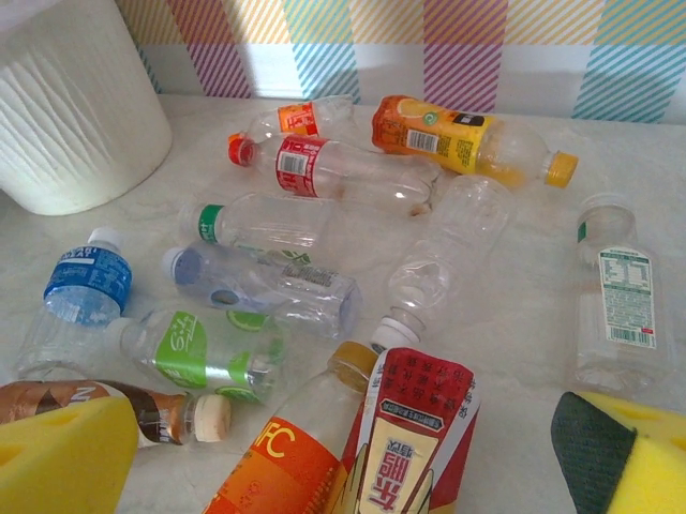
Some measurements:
**Does the red-labelled bottle at (306,166) miss out on being the more distant of it and the orange bottle at (279,471) from the lens?**
no

**Leaving out the nearer of the orange bottle at (279,471) and the red-labelled bottle at (306,166) to the camera, is the orange bottle at (279,471) the one left?**
no

**If the camera pans right, does the green-labelled bottle at (204,348) leave the frame later or earlier than whatever is at the centre right now?**
earlier

**If the wrist turned the camera away from the green-labelled bottle at (204,348), would it be turning right or left?**
right

